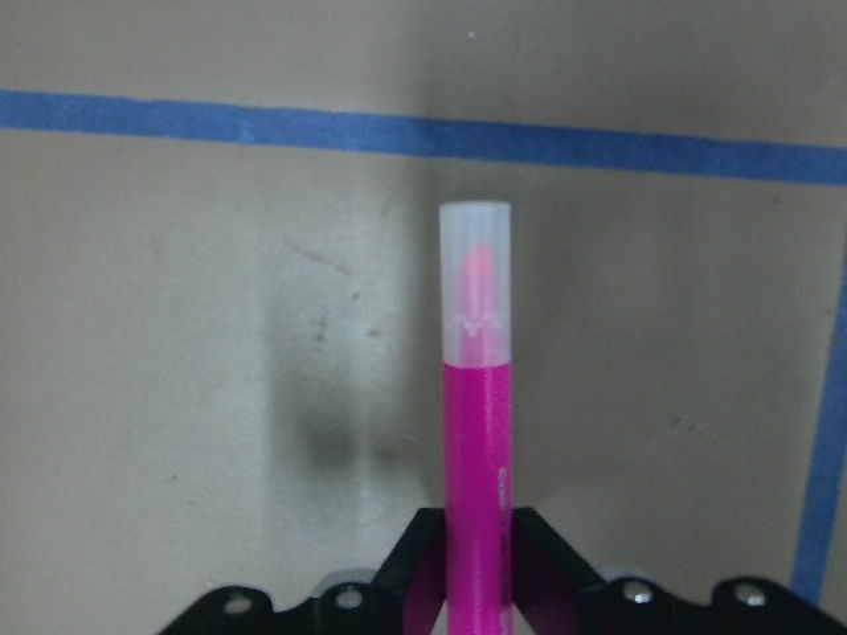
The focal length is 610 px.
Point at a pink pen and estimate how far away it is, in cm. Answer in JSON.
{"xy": [474, 228], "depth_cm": 14.5}
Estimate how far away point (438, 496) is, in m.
0.18
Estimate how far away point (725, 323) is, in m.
0.17
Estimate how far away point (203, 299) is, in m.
0.17
